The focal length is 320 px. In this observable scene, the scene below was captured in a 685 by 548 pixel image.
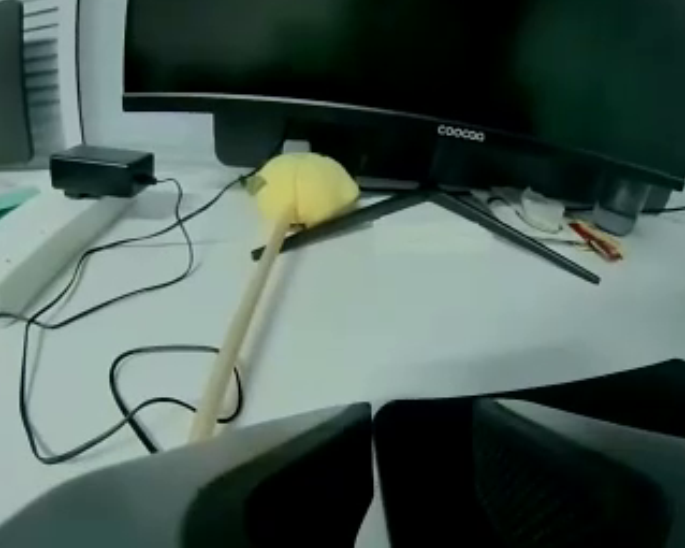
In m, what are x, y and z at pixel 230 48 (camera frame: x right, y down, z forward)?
(-0.100, -0.179, 0.232)

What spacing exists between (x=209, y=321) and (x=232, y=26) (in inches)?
8.86

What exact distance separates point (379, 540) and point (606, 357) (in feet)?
0.659

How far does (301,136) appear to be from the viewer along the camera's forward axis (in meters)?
0.393

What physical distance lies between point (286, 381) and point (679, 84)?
0.459m

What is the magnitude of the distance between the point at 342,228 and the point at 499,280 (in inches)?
6.19

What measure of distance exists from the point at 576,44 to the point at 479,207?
220 millimetres

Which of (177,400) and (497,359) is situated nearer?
(177,400)

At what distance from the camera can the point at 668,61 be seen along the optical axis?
0.180m

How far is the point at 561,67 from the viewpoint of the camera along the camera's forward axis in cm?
20.9

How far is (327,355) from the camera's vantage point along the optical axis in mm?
194

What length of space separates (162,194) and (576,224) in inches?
20.36

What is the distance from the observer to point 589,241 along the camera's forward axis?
32.4 centimetres

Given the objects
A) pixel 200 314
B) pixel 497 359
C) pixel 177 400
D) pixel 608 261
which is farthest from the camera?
pixel 608 261

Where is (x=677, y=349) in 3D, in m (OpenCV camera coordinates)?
(0.288, 0.076, 0.187)

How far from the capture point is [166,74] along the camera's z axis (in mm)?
245

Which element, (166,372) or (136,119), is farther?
(136,119)

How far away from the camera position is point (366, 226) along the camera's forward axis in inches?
12.73

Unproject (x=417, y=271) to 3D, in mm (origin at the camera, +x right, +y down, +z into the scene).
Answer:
(63, -1, 267)

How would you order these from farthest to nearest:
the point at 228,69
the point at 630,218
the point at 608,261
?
the point at 630,218, the point at 608,261, the point at 228,69

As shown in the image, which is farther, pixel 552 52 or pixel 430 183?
pixel 430 183

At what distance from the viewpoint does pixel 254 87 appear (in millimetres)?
247

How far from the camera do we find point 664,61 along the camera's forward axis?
0.594 feet
